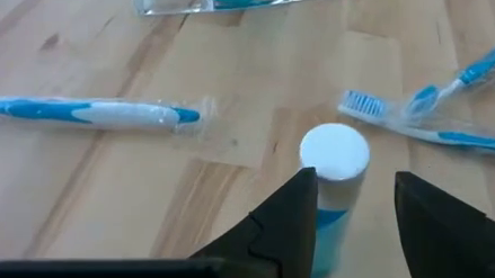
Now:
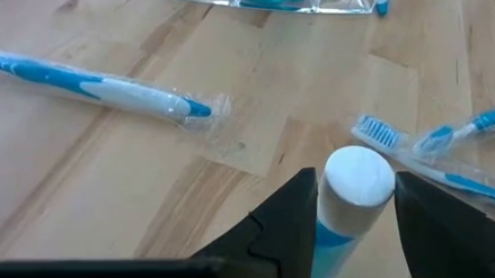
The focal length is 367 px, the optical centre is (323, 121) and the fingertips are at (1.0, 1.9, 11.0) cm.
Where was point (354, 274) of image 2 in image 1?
[356, 246]
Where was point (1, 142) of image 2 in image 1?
[8, 179]
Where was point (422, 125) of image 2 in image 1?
[408, 90]
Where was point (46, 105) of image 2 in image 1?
[44, 137]
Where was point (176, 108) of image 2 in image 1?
[165, 118]
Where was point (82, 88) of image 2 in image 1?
[75, 116]
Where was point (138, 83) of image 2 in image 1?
[125, 102]
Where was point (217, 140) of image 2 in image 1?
[209, 141]
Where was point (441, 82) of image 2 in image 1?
[422, 45]
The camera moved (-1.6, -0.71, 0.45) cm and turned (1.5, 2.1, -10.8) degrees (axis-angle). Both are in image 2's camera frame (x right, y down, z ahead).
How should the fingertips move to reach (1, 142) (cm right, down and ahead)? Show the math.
Same point in image 1: (8, 179)
Lens distortion: small
With the camera's turn undone = (8, 179) rotated by (-1.5, -2.1, 10.8) degrees = (-23, 127)
Shift in x = -23 - 1 = -24 px
Pixels from centre = -23 - 323 = -346 px
Depth = (focal length * move right - pixels from centre * move ahead) / shift = (367 * (-1.6) - (-346) * 0.45) / (-24) = (-587.2 - (-155.7)) / (-24) = -431.5 / (-24) = 18.0 cm
Right of the camera: about -16.0 cm
Down from the camera: about 1.0 cm
Offset = (right, down, depth) - fingertips = (-16.0, 1.0, 18.0) - (1.0, 1.9, 11.0) = (-17.0, -0.9, 7.0) cm
Is that point where the fingertips would close? no
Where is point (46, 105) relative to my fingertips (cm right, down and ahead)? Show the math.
Same point in image 1: (44, 137)
Lens distortion: small
With the camera's turn undone = (44, 137) rotated by (-1.5, -2.1, 10.8) degrees = (23, 92)
Shift in x = 23 - 46 = -23 px
Pixels from centre = 23 - 323 = -300 px
Depth = (focal length * move right - pixels from centre * move ahead) / shift = (367 * (-1.6) - (-300) * 0.45) / (-23) = (-587.2 - (-135)) / (-23) = -452.2 / (-23) = 19.7 cm
Right of the camera: about -15.1 cm
Down from the camera: about -0.9 cm
Offset = (right, down, depth) - fingertips = (-15.1, -0.9, 19.7) - (1.0, 1.9, 11.0) = (-16.1, -2.8, 8.7) cm
Is that point where the fingertips would close? no
